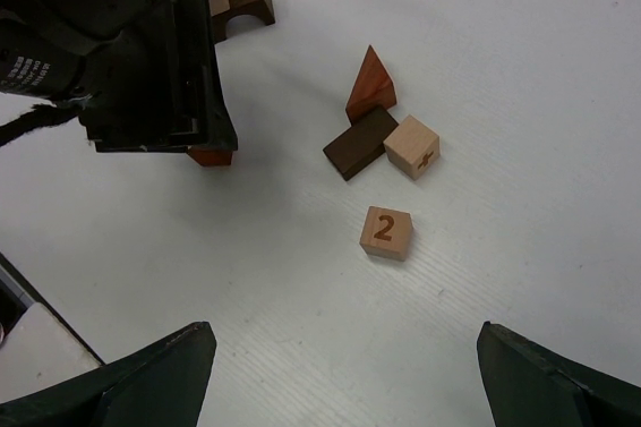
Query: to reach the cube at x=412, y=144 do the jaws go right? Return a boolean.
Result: True
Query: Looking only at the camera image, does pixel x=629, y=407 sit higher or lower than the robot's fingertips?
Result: Lower.
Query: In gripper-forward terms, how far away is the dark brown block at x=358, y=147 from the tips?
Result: Around 0.220 m.
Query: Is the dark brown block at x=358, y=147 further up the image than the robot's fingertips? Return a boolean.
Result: True.
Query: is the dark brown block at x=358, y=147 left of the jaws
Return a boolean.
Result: False
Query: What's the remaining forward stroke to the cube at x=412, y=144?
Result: Around 0.200 m.
